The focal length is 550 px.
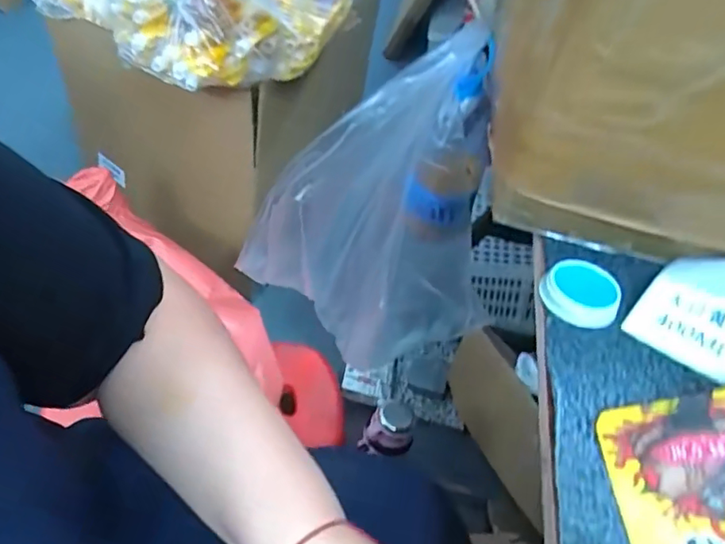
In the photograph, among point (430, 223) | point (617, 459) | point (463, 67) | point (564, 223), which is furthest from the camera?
point (430, 223)

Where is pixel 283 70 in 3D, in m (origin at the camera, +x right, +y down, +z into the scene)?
(-0.136, -0.343, 0.919)

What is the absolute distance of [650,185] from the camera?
0.485m

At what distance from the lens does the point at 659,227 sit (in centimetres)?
51.0

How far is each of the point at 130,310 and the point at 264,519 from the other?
0.492 feet

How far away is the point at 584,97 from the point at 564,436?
0.270 meters

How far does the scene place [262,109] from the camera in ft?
3.239

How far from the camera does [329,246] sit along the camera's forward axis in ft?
2.950

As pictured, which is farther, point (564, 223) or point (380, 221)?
point (380, 221)

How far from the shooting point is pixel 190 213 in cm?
129.2

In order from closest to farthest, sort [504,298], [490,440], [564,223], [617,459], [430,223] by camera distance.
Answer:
1. [617,459]
2. [564,223]
3. [430,223]
4. [490,440]
5. [504,298]

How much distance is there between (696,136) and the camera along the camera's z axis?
443mm

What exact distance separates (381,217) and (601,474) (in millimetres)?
532

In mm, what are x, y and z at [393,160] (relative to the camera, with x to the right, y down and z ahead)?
(40, -152, 751)

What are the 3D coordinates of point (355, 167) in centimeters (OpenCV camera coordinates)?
(-1.2, -14.7, 77.3)

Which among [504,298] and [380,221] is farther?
[504,298]

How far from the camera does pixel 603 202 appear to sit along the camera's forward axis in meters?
0.518

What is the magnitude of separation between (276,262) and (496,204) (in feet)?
1.436

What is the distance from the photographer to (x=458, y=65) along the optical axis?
24.62 inches

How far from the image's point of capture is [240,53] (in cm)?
83.9

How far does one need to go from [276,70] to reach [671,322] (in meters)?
0.705

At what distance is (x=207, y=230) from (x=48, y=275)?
1.039m

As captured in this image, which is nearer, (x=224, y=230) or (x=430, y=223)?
(x=430, y=223)
